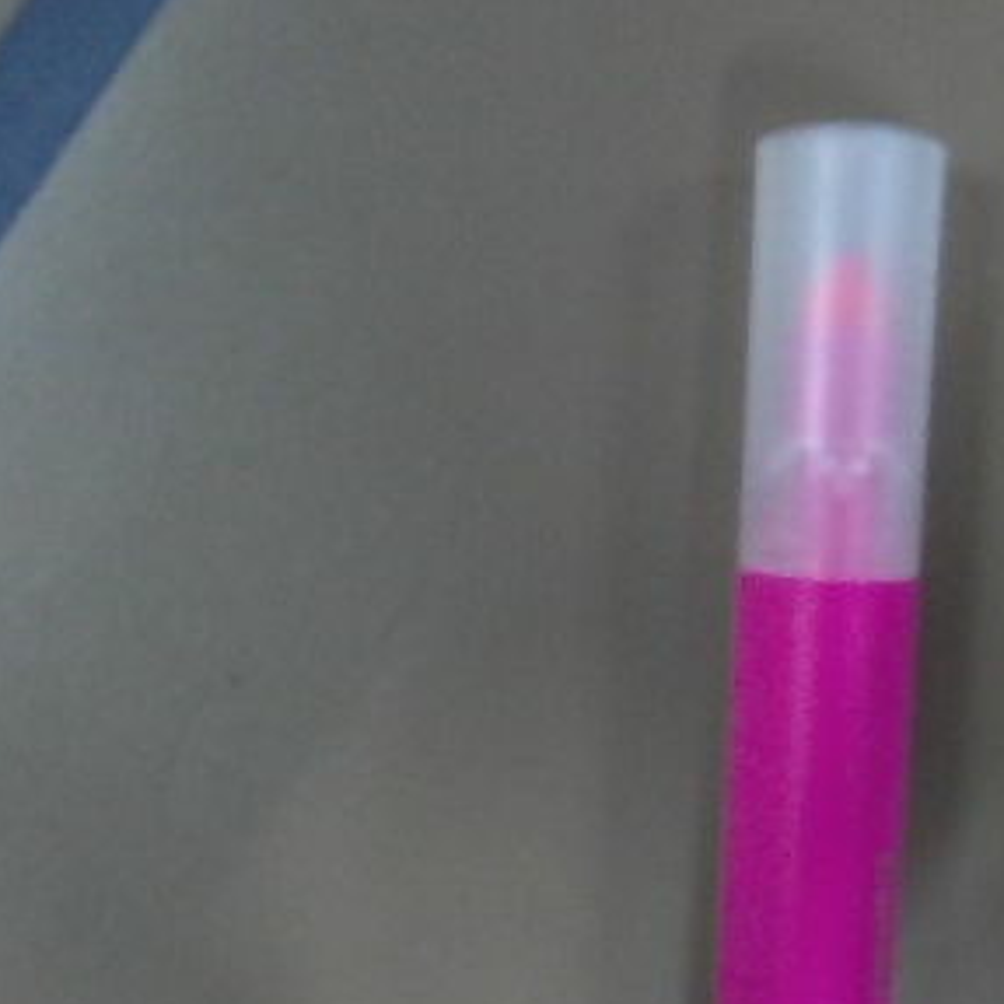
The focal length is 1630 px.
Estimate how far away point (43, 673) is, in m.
0.15
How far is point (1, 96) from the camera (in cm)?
14.5
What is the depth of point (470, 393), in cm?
14.6
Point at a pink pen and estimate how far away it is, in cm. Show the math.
Pixel: (848, 194)
Opposite edges: (726, 837), (901, 846)
Apparent span = sqrt((901 - 726)^2 + (846 - 837)^2) = 175 px
Actual span ≈ 1.5 cm
Distance = focal length * actual span / apparent span = 1630 * 1.5 / 175 = 14.0 cm
